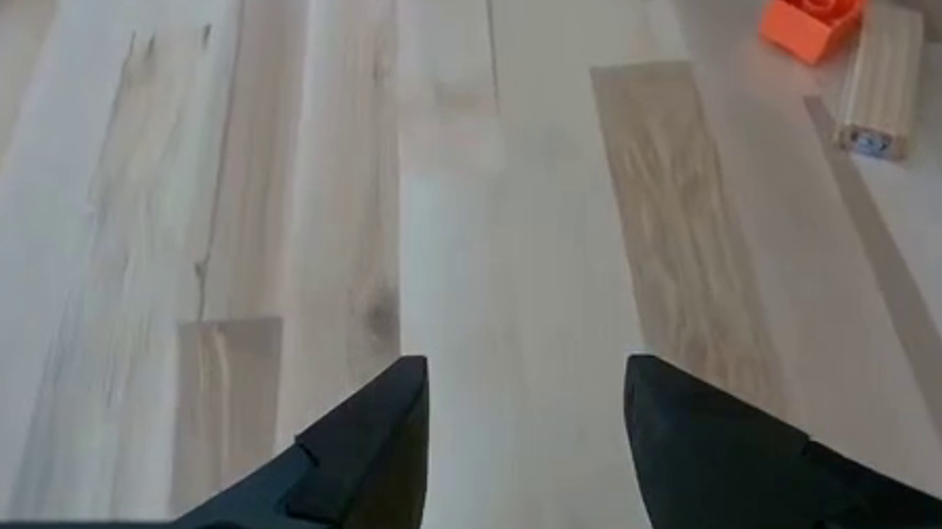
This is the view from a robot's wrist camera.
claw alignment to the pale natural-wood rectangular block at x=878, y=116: right: 15.6 cm, up: 2.3 cm
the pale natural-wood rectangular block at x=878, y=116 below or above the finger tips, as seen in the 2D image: above
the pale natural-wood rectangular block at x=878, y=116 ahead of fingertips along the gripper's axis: 18.0 cm
